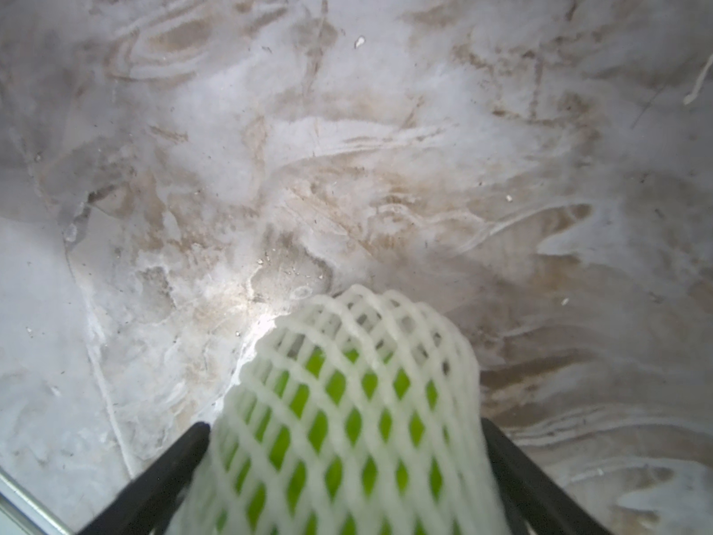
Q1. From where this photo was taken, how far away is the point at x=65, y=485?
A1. 15.2 cm

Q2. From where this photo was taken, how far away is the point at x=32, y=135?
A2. 13.2 cm

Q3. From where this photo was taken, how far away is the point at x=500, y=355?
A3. 11.6 cm

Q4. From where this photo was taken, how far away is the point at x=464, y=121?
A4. 10.9 cm

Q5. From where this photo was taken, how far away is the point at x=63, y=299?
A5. 13.9 cm

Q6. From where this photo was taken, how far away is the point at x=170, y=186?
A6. 12.6 cm

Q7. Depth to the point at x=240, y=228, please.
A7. 12.4 cm

